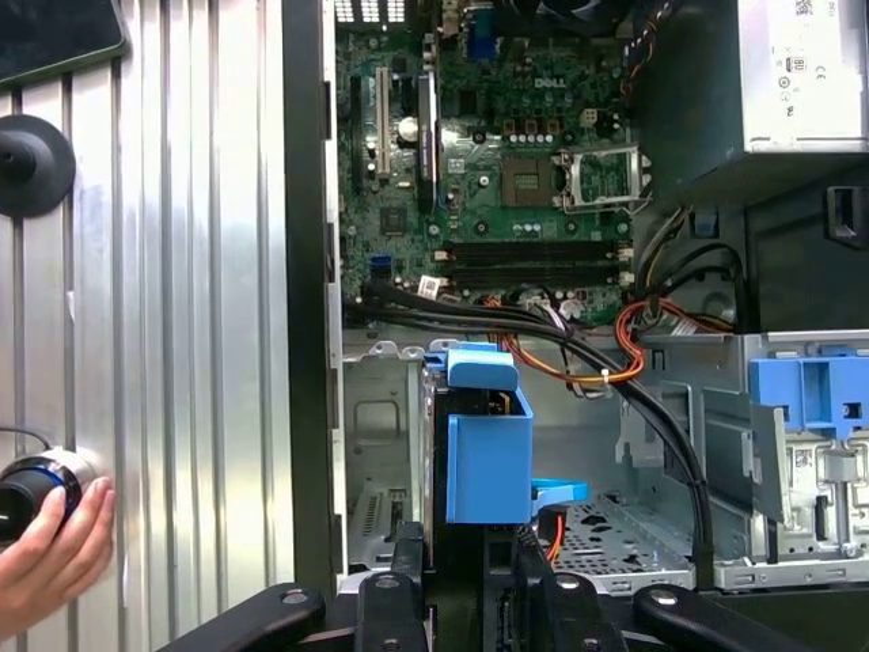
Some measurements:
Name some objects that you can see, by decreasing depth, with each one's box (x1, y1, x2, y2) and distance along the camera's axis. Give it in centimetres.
black cable bundle: [634, 220, 748, 333]; 45.6 cm
green motherboard: [337, 33, 640, 323]; 43.9 cm
black RAM module: [447, 264, 619, 291]; 43.3 cm
black RAM module: [444, 240, 618, 268]; 43.2 cm
black round suction cup: [0, 115, 76, 217]; 42.6 cm
black cable bundle: [345, 283, 714, 590]; 37.4 cm
blue plastic bracket: [748, 348, 869, 440]; 29.0 cm
blue plastic bracket: [532, 478, 589, 516]; 26.6 cm
blue plastic bracket: [447, 393, 532, 524]; 12.1 cm
blue plastic bracket: [447, 342, 519, 393]; 12.0 cm

